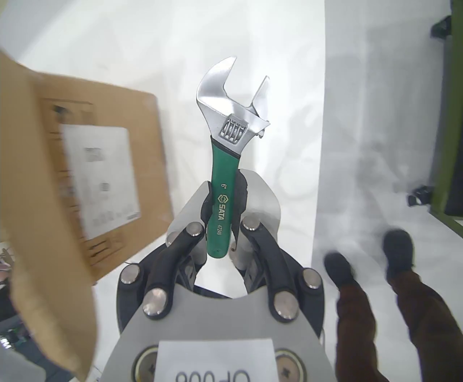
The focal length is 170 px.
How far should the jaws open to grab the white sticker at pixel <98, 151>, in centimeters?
roughly 6.9 cm
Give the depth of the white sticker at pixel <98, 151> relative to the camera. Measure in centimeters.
roughly 20.0 cm
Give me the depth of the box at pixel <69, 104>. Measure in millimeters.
roughly 169 mm
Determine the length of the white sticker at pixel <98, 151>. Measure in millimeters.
roughly 127 mm
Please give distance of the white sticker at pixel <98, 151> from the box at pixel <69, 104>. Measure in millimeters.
roughly 55 mm
